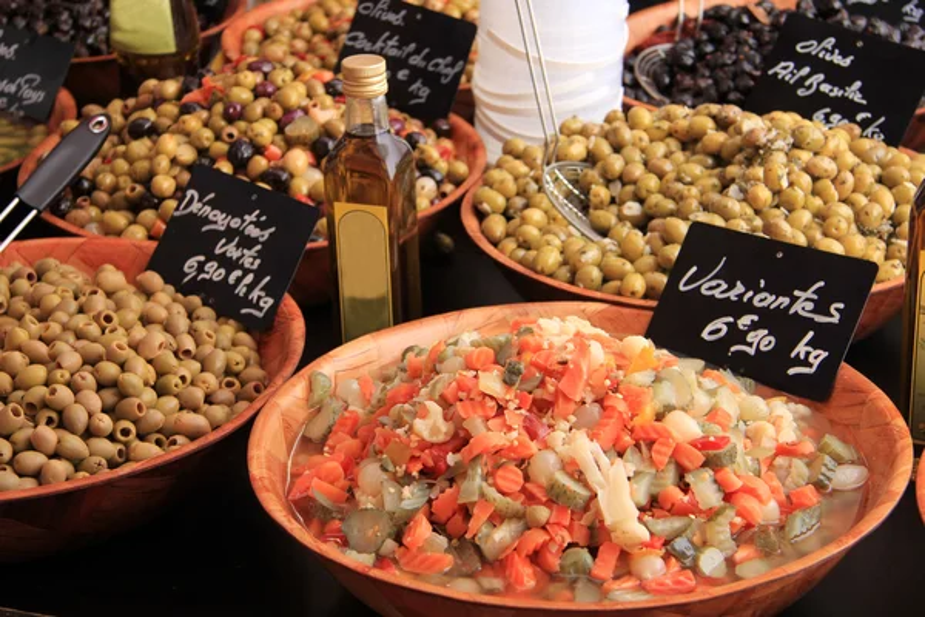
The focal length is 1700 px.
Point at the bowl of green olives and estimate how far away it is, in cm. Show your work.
Location: (241, 145)
Opposite edges: (23, 164), (481, 145)
Size in the image = √((481 - 23)² + (164 - 145)²) = 458 px
Real size ≈ 41.8 cm
Depth = focal length × real size / size in the image = 1700 × 41.8 / 458 = 155.2 cm
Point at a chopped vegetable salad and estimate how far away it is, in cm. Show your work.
Location: (566, 466)
Opposite edges: (293, 457), (862, 485)
Size in the image = √((862 - 293)² + (485 - 457)²) = 570 px
Real size ≈ 37.1 cm
Depth = focal length × real size / size in the image = 1700 × 37.1 / 570 = 110.6 cm
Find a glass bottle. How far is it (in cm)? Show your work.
Location: (370, 209)
Opposite edges: (364, 54), (376, 329)
Size in the image = √((376 - 364)² + (329 - 54)²) = 275 px
Real size ≈ 21.0 cm
Depth = focal length × real size / size in the image = 1700 × 21.0 / 275 = 129.8 cm
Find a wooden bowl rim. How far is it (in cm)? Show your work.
Location: (571, 606)
Opposite edges: (252, 468), (885, 519)
Size in the image = √((885 - 252)² + (519 - 468)²) = 635 px
Real size ≈ 39.9 cm
Depth = focal length × real size / size in the image = 1700 × 39.9 / 635 = 106.8 cm
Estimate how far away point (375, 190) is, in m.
1.288
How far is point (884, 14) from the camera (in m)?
1.928
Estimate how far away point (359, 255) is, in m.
1.310
